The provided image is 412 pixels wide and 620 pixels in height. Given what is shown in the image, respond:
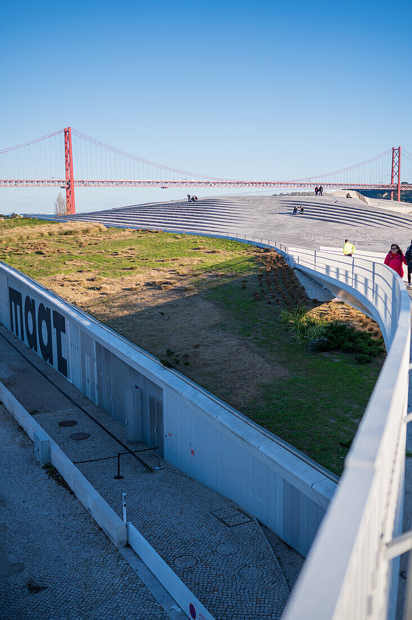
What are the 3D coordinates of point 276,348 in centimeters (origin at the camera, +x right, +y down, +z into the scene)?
(262, 143, 2005)

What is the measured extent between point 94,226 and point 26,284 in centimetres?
2987

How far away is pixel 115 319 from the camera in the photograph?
82.9ft

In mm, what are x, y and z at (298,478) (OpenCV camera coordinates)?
(1760, 3204, 10258)

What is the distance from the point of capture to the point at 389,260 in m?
14.0

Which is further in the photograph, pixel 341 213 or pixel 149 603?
pixel 341 213

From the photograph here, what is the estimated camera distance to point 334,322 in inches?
892

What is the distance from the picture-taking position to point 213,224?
191 feet

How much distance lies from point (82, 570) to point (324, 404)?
7.67 m

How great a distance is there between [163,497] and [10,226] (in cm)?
5336

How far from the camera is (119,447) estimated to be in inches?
666

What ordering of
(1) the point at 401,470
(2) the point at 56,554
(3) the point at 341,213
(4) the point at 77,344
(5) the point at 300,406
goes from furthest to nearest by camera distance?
(3) the point at 341,213
(4) the point at 77,344
(5) the point at 300,406
(2) the point at 56,554
(1) the point at 401,470

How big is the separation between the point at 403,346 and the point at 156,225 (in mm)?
58605

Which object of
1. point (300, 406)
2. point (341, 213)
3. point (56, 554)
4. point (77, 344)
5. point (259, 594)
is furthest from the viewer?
point (341, 213)

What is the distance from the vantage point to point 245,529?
11.3 meters

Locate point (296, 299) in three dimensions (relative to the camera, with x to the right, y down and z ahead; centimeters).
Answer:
(443, -51, 2631)

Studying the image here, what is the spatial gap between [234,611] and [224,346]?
12287mm

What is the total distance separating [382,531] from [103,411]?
18.7 meters

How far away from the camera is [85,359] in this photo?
21812 millimetres

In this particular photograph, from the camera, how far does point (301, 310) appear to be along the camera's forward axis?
2397 centimetres

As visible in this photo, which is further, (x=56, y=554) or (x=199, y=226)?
(x=199, y=226)

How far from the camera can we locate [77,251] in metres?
44.5

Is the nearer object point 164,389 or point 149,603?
point 149,603
